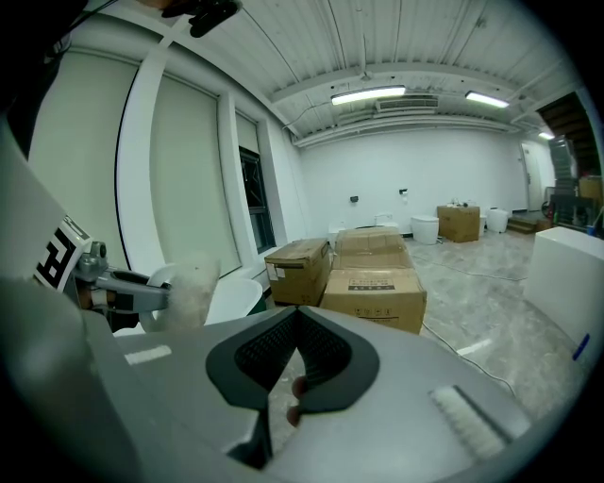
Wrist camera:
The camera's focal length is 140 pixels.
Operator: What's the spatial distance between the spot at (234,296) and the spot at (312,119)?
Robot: approx. 3.27m
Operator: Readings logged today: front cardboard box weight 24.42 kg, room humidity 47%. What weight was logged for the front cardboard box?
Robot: 24.42 kg
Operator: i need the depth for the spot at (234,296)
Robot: approx. 0.87m
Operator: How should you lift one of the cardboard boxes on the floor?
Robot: Support it from underneath with a steady grip, since the cardboard could crush or tear.
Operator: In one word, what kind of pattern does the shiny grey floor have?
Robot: Marbled
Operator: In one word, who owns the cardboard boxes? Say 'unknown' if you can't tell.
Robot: Unknown
